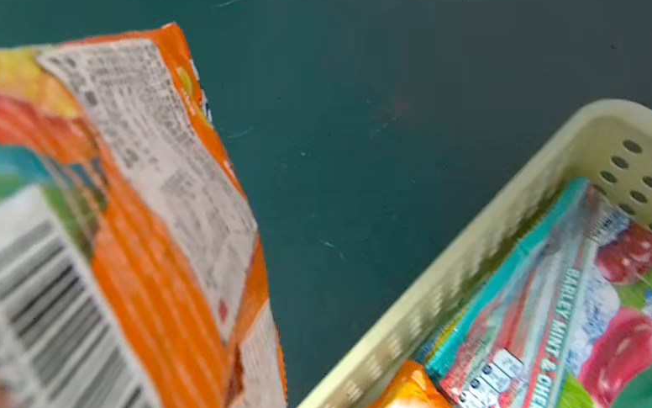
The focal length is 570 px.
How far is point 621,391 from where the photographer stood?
0.31m

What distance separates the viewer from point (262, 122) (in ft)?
1.38

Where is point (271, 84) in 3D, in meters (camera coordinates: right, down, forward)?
(-0.042, -0.085, 0.429)

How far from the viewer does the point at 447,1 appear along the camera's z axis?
44.2cm

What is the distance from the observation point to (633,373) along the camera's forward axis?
31.0 centimetres

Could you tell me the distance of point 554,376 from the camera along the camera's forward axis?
1.014 ft

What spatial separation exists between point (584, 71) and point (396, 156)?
0.12 metres

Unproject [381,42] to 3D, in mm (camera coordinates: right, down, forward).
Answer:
(36, -111, 434)

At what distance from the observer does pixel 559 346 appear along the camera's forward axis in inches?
12.34

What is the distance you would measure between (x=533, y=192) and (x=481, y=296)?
0.175 ft

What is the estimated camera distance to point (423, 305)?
0.29m

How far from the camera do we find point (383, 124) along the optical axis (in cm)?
41.3

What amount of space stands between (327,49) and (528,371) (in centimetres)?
23.6

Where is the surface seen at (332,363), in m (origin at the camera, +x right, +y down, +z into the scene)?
(-0.001, 0.087, 0.362)

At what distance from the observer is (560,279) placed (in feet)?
1.06
